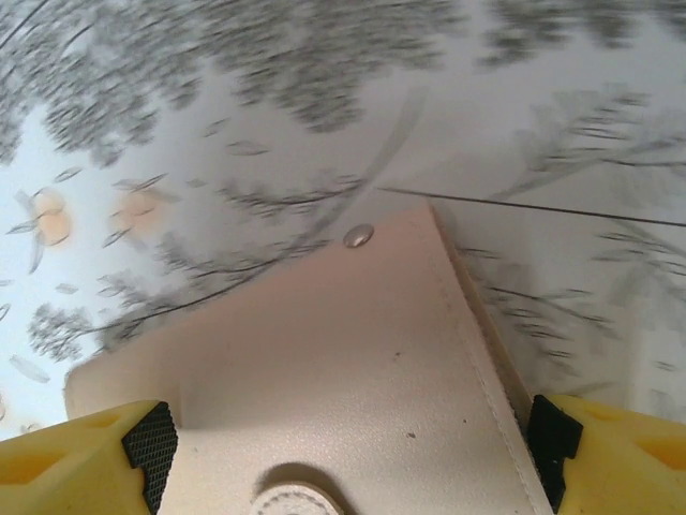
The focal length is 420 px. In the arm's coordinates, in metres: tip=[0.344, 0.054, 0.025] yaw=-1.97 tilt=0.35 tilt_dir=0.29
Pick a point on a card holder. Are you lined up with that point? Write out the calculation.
Card holder: at (323, 366)
Spot straight below the gripper: (351, 416)
Offset right in the picture ≈ -0.007 m
Offset up in the picture ≈ 0.011 m
Picture right, in the arm's axes = (cos(yaw), sin(yaw)) = (cos(-1.97), sin(-1.97)) = (-0.389, -0.921)
Picture up, in the arm's axes = (-sin(yaw), cos(yaw)) = (0.921, -0.389)
Move = offset right * picture right + offset up * picture up = -0.007 * (-0.389, -0.921) + 0.011 * (0.921, -0.389) = (0.013, 0.002) m
New position = tip + move = (0.344, 0.054) + (0.013, 0.002) = (0.357, 0.056) m
Distance to move = sqrt(0.013^2 + 0.002^2) = 0.013 m
Lined up (within 0.02 m)? 0.013 < 0.02, so yes
